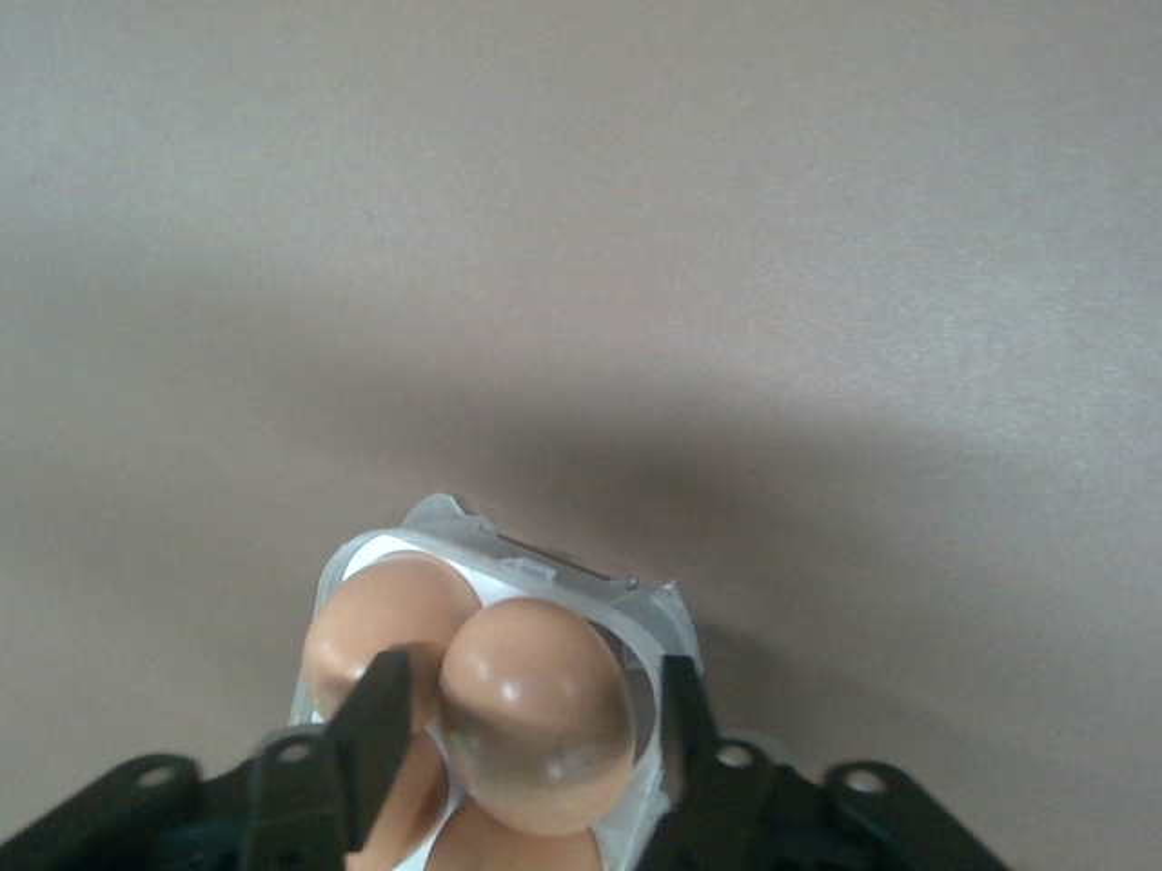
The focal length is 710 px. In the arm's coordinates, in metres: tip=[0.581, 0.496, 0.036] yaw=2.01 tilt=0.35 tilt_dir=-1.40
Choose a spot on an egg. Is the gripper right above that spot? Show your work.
Egg: at (540, 708)
Going straight down, the gripper lands at: (539, 693)
Error right in the picture ≈ 0.008 m
Error up in the picture ≈ 0.005 m, after correcting for the viewing angle (in raw pixels, the point is below the landing spot)
Picture right, in the arm's axes = (cos(yaw), sin(yaw)) = (cos(2.01), sin(2.01)) = (-0.425, 0.905)
Picture up, in the arm's axes = (-sin(yaw), cos(yaw)) = (-0.905, -0.425)
Move = error right × picture right + error up × picture up = 0.008 × (-0.425, 0.905) + 0.005 × (-0.905, -0.425) = (-0.008, 0.005) m
Target = tip + move = (0.581, 0.496) + (-0.008, 0.005) = (0.573, 0.501) m
Length of the move = √((-0.008)² + 0.005²) = 0.009 m
Lined up (within 0.02 m)? 0.009 < 0.02, so yes
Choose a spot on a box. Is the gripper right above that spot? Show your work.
Box: at (529, 557)
Going straight down, the gripper lands at: (539, 693)
Error right in the picture ≈ -0.018 m
Error up in the picture ≈ 0.025 m
Picture right, in the arm's axes = (cos(yaw), sin(yaw)) = (cos(2.01), sin(2.01)) = (-0.425, 0.905)
Picture up, in the arm's axes = (-sin(yaw), cos(yaw)) = (-0.905, -0.425)
Move = error right × picture right + error up × picture up = -0.018 × (-0.425, 0.905) + 0.025 × (-0.905, -0.425) = (-0.015, -0.027) m
Target = tip + move = (0.581, 0.496) + (-0.015, -0.027) = (0.566, 0.469) m
Length of the move = √((-0.015)² + (-0.027)²) = 0.031 m
Lined up (within 0.02 m)? 0.031 ≥ 0.02, so no
